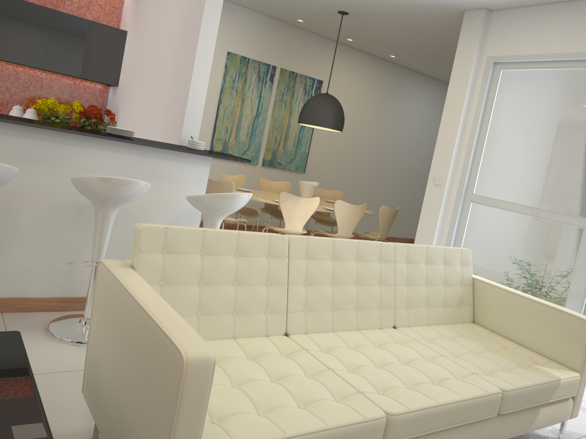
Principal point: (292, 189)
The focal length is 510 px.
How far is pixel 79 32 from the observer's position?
5676mm

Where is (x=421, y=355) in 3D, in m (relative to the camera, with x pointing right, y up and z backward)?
(0.67, -0.87, -2.66)

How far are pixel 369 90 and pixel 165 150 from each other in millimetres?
5719

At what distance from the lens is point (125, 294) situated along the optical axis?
1.87m

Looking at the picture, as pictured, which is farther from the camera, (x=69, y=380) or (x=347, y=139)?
(x=347, y=139)

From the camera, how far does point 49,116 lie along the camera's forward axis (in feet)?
18.5

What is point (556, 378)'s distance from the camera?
8.87 ft

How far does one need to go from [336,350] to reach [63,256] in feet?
6.45

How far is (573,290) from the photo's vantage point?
4.39 meters

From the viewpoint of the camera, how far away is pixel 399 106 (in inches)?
361

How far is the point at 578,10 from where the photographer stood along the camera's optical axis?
4.57 m

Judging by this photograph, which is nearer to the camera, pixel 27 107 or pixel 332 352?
pixel 332 352

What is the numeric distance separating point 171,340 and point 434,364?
1552 mm

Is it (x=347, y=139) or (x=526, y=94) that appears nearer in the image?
(x=526, y=94)

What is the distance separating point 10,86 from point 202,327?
15.6 ft

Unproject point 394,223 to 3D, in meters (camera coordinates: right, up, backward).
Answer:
(1.93, -0.65, -9.63)

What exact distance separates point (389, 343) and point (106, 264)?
1.51 m

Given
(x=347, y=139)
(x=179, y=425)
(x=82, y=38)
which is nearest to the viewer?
(x=179, y=425)

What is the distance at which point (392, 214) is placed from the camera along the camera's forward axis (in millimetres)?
6473

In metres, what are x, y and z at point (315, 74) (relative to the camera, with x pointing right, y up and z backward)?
(0.36, 1.82, -8.00)

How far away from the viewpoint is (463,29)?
545 cm

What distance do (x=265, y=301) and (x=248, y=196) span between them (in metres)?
1.10

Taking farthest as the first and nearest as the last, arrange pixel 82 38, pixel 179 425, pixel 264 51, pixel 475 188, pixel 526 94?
pixel 264 51 > pixel 82 38 > pixel 475 188 > pixel 526 94 > pixel 179 425
